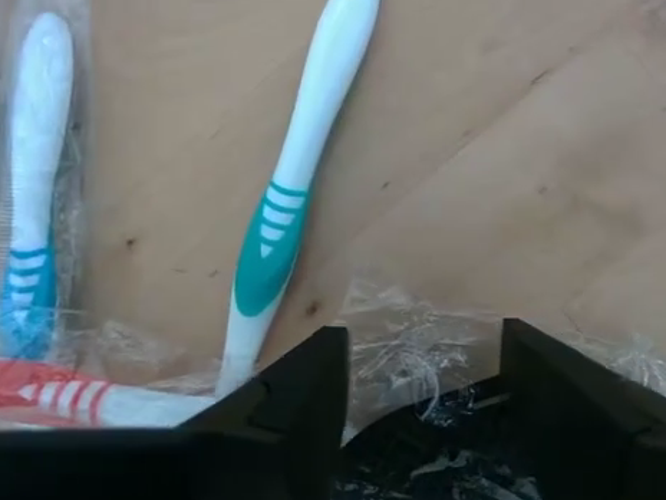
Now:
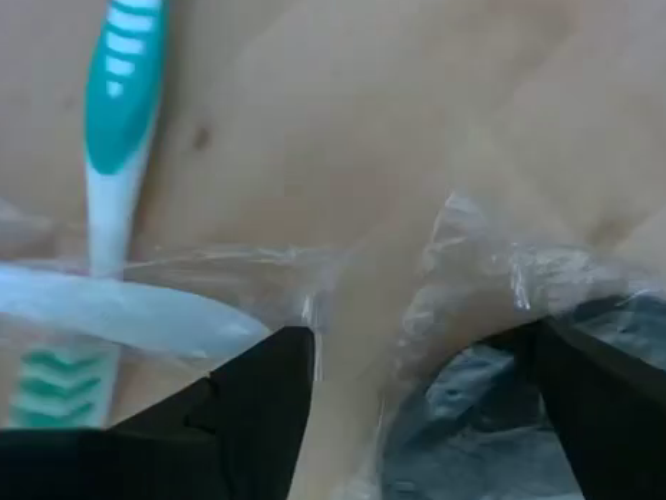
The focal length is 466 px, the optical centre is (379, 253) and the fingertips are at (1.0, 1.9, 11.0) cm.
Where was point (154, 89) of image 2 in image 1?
[293, 255]
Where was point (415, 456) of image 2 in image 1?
out of view
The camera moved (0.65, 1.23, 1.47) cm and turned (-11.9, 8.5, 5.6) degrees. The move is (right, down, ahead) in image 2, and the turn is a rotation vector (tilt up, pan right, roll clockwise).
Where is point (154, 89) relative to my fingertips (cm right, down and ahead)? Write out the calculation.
Match in image 1: (293, 255)
Lens distortion: small
Without the rotation = (293, 255) rotated by (11.9, -8.5, -5.6) degrees = (212, 167)
Disparity in y = 167 − 89 = 78 px
Pixels from centre = 167 − 253 = -86 px
Depth = (focal length × move down − pixels from centre × move ahead) ÷ disparity = (466 × 1.23 − (-86) × 1.47) ÷ 78 = (573.18 − (-126.42)) ÷ 78 = 699.6 ÷ 78 = 9.0 cm
Right of the camera = (x − centre x) × depth ÷ focal length = (154 − 379) × 9.0 ÷ 466 = -4.3 cm
Down from the camera = (y − centre y) × depth ÷ focal length = (89 − 253) × 9.0 ÷ 466 = -3.2 cm
From the fingertips = (right, down, depth) − fingertips = (-4.3, -3.2, 9.0) − (1.0, 1.9, 11.0) = (-5.3, -5.1, -2.0) cm
Between the fingers? no
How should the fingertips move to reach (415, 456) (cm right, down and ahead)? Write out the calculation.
Match in image 1: out of view, so can't triangulate
Depth by eye ≈ 11.2 cm
Right of the camera = (x − centre x) × depth ÷ focal length = (415 − 379) × 11.2 ÷ 466 = 0.9 cm
Down from the camera = (y − centre y) × depth ÷ focal length = (456 − 253) × 11.2 ÷ 466 = 4.9 cm
From the fingertips = (right, down, depth) − fingertips = (0.9, 4.9, 11.2) − (1.0, 1.9, 11.0) = (-0.1, 3.0, 0.2) cm
Between the fingers? no
